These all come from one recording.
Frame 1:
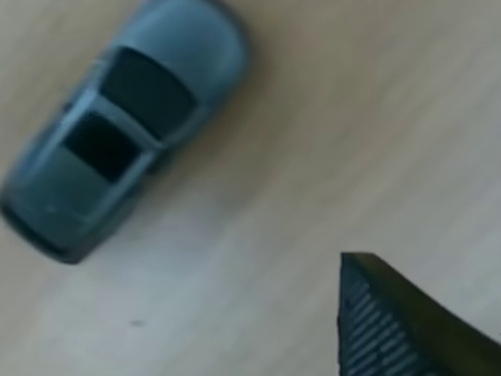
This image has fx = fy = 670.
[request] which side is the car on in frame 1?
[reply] Left.
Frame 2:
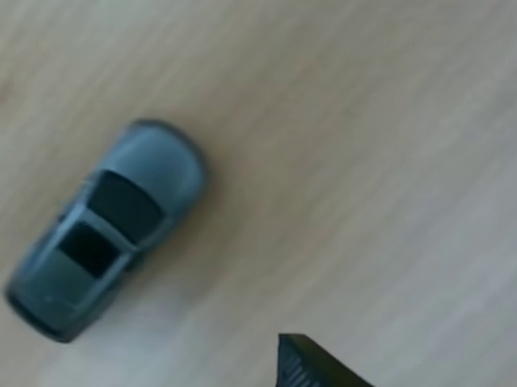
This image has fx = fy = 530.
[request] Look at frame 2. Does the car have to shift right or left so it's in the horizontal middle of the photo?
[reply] Right.
